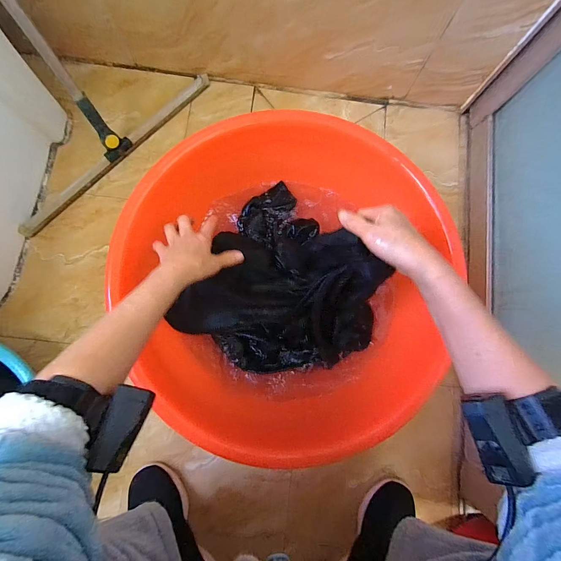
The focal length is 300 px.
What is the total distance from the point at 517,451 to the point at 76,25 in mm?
950

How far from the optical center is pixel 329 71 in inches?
24.77

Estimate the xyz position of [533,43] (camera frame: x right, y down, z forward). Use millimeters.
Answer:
(417, -391, 502)

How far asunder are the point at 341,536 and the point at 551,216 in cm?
65.1

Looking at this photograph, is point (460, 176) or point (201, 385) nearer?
point (201, 385)

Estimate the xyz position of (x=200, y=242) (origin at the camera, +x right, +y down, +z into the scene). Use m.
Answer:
(-0.113, -0.054, 0.433)

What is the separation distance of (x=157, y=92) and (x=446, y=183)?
669 millimetres

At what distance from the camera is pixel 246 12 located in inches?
21.21

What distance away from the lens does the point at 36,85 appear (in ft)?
1.856

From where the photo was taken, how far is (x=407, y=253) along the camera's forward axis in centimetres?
32.3

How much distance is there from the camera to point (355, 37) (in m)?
0.558

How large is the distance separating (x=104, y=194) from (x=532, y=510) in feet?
2.551

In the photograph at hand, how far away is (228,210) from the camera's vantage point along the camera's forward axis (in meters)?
0.599

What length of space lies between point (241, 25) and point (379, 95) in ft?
1.051

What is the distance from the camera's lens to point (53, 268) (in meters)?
0.604

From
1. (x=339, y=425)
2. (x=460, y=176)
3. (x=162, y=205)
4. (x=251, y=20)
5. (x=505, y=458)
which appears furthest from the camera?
(x=460, y=176)

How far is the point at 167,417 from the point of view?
425 millimetres

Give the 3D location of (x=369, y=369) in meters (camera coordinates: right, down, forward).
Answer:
(0.155, 0.154, 0.529)

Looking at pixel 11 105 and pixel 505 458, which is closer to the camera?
pixel 505 458

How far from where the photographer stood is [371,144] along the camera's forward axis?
0.510m

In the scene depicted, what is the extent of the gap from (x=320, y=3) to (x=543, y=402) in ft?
2.089

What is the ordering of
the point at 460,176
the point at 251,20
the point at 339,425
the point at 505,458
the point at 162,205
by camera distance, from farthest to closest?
the point at 460,176 > the point at 251,20 > the point at 162,205 > the point at 339,425 > the point at 505,458

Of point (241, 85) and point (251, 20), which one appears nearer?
point (251, 20)
